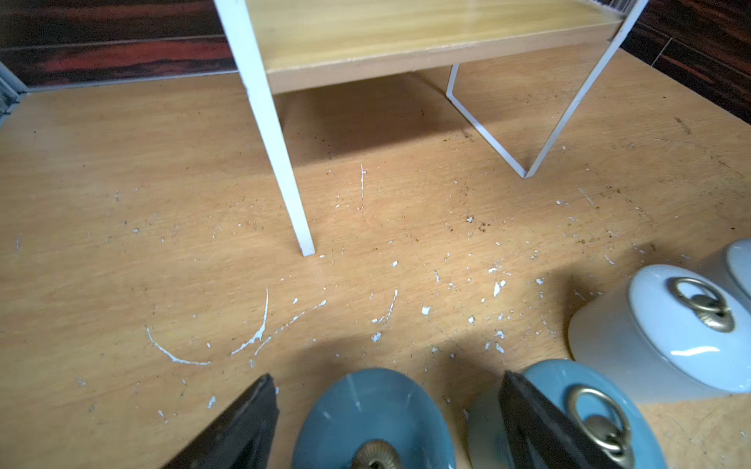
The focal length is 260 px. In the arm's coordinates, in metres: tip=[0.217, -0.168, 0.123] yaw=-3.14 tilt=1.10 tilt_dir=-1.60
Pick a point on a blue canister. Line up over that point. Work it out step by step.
Blue canister: pixel (372, 422)
Going straight down, the gripper lands at: (379, 401)
Error right in the image ≈ -0.003 m
Error up in the image ≈ -0.008 m
Image right, in the arm's axes = (cos(yaw), sin(yaw)) = (cos(-3.14), sin(-3.14)) = (-1.000, -0.002)
Image up, in the arm's axes = (-sin(yaw), cos(yaw)) = (0.002, -1.000)
Move = error right × image right + error up × image up = -0.003 × (-1.000, -0.002) + (-0.008) × (0.002, -1.000) = (0.003, 0.008) m
Goal = tip + move = (0.217, -0.168) + (0.003, 0.008) = (0.220, -0.160) m
Length of the move = √(0.003² + 0.008²) = 0.009 m
Lined up to begin with (within 0.02 m)? 0.009 < 0.02, so yes
